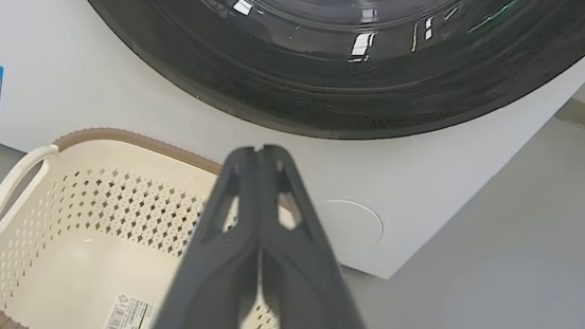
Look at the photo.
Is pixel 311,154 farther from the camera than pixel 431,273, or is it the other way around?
pixel 431,273
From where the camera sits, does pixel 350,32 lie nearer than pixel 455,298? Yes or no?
yes
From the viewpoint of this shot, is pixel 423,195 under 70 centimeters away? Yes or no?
yes
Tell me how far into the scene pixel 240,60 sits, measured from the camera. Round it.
approx. 42 centimeters
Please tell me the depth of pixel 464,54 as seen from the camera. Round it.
approx. 40 centimeters
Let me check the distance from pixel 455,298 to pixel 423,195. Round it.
approx. 23 centimeters
